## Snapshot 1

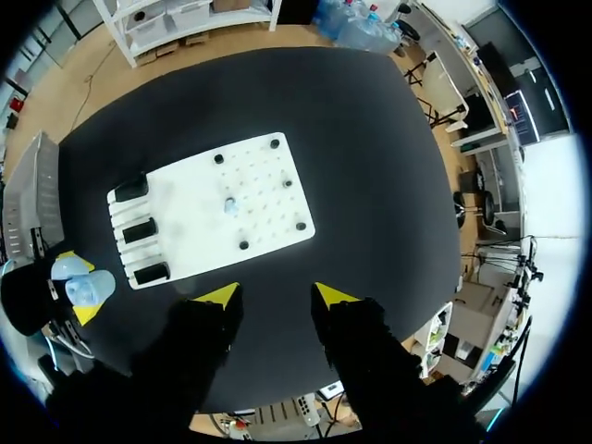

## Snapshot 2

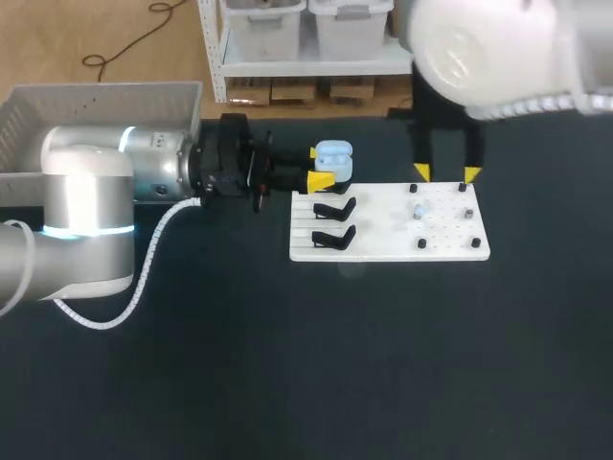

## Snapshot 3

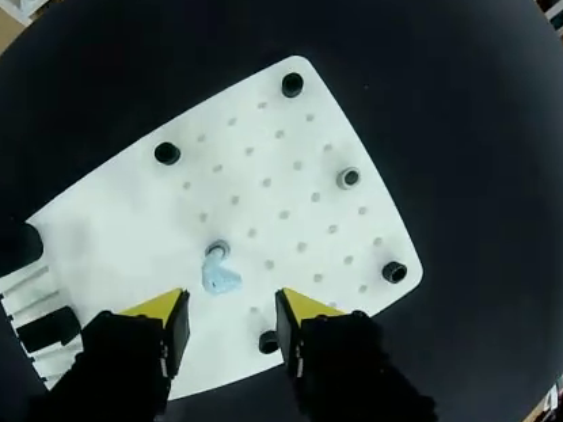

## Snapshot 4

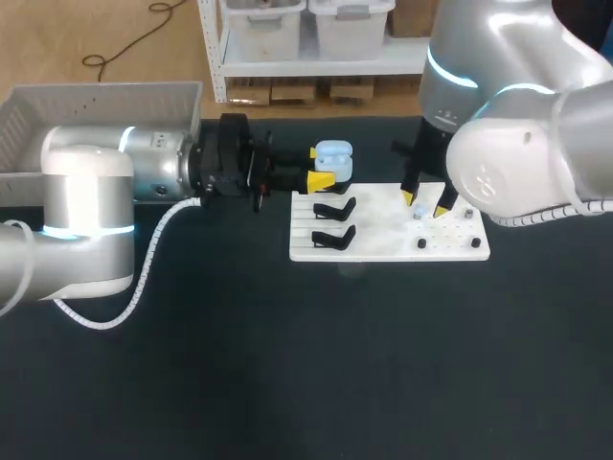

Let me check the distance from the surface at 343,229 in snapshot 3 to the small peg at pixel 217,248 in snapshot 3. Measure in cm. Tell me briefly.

approx 7 centimeters

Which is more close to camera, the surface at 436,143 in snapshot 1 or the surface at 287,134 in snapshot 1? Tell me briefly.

the surface at 287,134 in snapshot 1

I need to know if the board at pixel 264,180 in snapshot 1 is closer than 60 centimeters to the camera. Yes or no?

Yes

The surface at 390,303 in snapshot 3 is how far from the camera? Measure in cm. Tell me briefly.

Looks like 16 centimeters.

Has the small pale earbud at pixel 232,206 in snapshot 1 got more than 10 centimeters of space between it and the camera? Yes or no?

Yes

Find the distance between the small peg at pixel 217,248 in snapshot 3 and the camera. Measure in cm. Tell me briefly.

14 centimeters or so.

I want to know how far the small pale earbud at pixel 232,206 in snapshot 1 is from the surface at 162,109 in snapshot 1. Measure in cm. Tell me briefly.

Roughly 21 centimeters.

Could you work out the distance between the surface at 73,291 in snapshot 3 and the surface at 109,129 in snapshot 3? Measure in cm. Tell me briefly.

Roughly 11 centimeters.

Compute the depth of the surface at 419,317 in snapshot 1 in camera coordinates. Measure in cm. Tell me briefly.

About 32 centimeters.

